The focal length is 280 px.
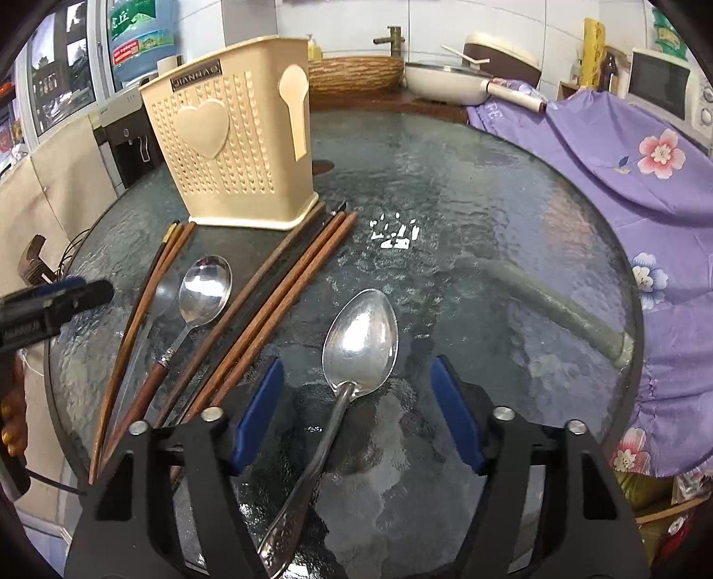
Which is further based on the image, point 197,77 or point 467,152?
point 467,152

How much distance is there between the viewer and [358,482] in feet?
0.329

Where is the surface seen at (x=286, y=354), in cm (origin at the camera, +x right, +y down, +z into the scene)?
(-3.8, 3.7, 14.7)

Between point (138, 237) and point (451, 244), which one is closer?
point (451, 244)

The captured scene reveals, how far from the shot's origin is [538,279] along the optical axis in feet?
0.593

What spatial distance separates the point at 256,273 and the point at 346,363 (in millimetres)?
95

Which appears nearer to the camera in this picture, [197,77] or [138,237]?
[197,77]

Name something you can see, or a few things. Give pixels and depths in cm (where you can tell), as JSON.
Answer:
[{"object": "wood-handled spoon", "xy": [201, 299], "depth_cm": 15.4}, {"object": "pan", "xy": [446, 83], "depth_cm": 57.8}, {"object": "all-metal spoon", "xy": [357, 348], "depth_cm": 12.7}, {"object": "round glass table", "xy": [468, 214]}, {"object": "cream perforated utensil holder", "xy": [236, 152], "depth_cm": 17.6}, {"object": "purple flowered cloth", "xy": [624, 169]}]

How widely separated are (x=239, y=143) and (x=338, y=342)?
15.9cm

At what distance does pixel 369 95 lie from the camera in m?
0.716

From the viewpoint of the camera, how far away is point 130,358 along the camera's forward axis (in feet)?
0.459

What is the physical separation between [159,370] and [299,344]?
0.292 feet

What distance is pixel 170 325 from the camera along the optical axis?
16.0cm

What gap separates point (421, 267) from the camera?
190 millimetres

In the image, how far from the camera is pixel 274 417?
122mm

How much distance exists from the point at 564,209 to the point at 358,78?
709mm

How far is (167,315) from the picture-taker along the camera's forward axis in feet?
0.537

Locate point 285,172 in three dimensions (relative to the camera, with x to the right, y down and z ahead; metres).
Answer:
(-0.053, -0.087, 0.191)
